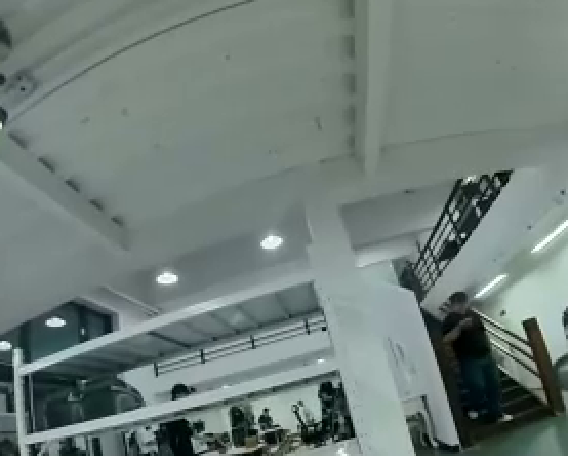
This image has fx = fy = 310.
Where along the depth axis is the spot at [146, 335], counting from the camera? 1553 mm
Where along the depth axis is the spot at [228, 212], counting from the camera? 2406 mm
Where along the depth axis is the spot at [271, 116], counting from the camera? 1970 mm
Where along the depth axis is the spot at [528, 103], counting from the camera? 2110 mm
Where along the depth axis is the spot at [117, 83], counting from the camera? 1539 mm
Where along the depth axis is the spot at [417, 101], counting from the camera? 2048 mm
